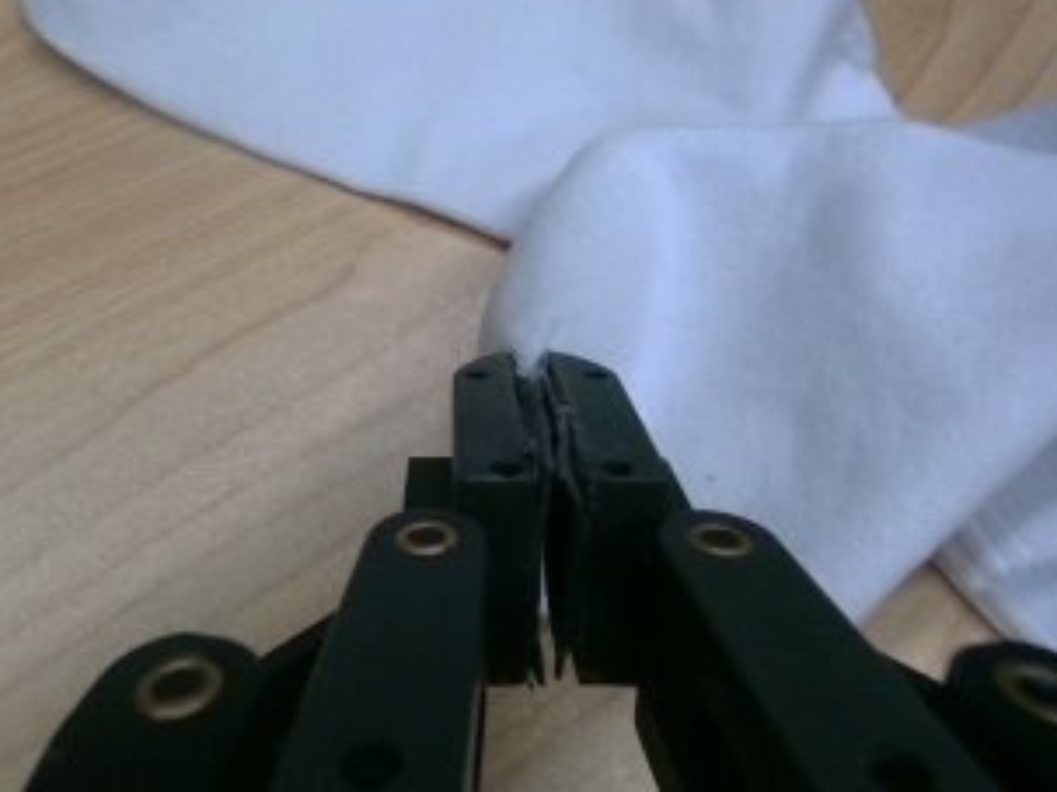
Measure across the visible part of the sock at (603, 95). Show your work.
Actual span ≈ 16.0 cm
Edge pixels: (134, 95), (887, 95)
Apparent span = 887 − 134 = 753 px
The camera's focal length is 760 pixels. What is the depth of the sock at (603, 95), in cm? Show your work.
Depth = focal length × actual span ÷ apparent span = 760 × 16.0 ÷ 753 = 16.1 cm
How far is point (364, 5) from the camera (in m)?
0.16
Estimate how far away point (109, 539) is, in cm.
10.9
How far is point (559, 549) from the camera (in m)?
0.08
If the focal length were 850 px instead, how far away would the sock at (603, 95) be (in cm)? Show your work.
Depth = focal length × actual span ÷ apparent span = 850 × 16.0 ÷ 753 = 18.1 cm
